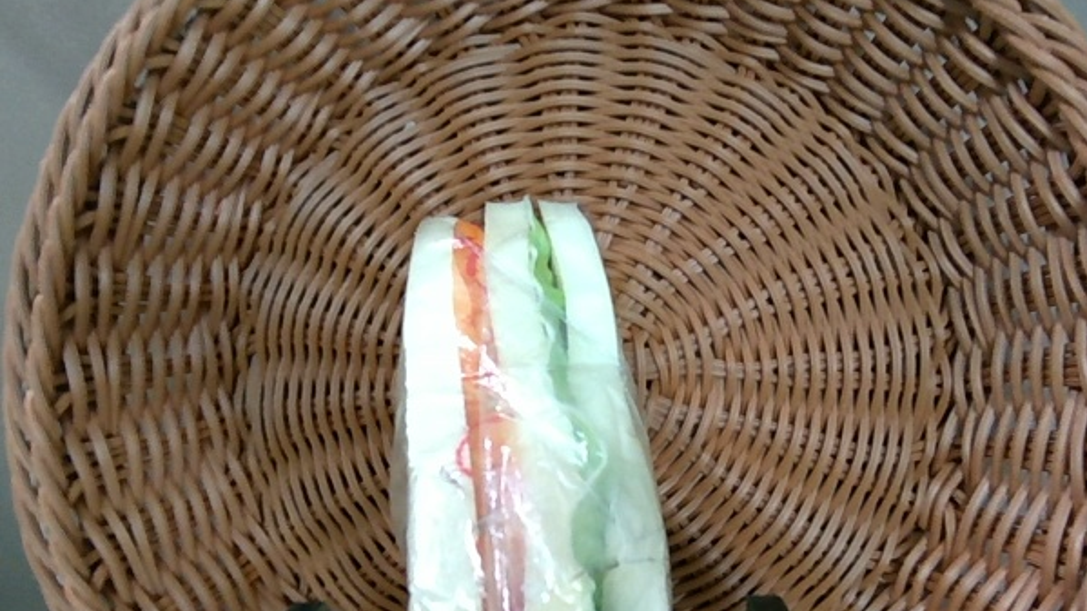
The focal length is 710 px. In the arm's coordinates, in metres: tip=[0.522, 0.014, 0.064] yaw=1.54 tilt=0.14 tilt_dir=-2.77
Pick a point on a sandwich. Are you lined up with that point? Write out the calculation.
Sandwich: at (532, 541)
Where the gripper would land: (534, 576)
Gap right in the image ≈ 0.004 m
Gap up in the image ≈ 0.020 m
Image right, in the arm's axes = (cos(yaw), sin(yaw)) = (cos(1.54), sin(1.54)) = (0.031, 1.000)
Image up, in the arm's axes = (-sin(yaw), cos(yaw)) = (-1.000, 0.031)
Move = gap right × image right + gap up × image up = 0.004 × (0.031, 1.000) + 0.020 × (-1.000, 0.031) = (-0.020, 0.005) m
Goal = tip + move = (0.522, 0.014) + (-0.020, 0.005) = (0.502, 0.019) m
Length of the move = √((-0.020)² + 0.005²) = 0.021 m
Lined up (within 0.02 m)? 0.021 ≥ 0.02, so no
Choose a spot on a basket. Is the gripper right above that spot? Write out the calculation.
Basket: at (871, 269)
Where the gripper would land: (534, 576)
Gap right in the image ≈ 0.095 m
Gap up in the image ≈ 0.074 m
Image right, in the arm's axes = (cos(yaw), sin(yaw)) = (cos(1.54), sin(1.54)) = (0.031, 1.000)
Image up, in the arm's axes = (-sin(yaw), cos(yaw)) = (-1.000, 0.031)
Move = gap right × image right + gap up × image up = 0.095 × (0.031, 1.000) + 0.074 × (-1.000, 0.031) = (-0.071, 0.097) m
Goal = tip + move = (0.522, 0.014) + (-0.071, 0.097) = (0.451, 0.111) m
Length of the move = √((-0.071)² + 0.097²) = 0.120 m
Lined up (within 0.02 m)? 0.120 ≥ 0.02, so no
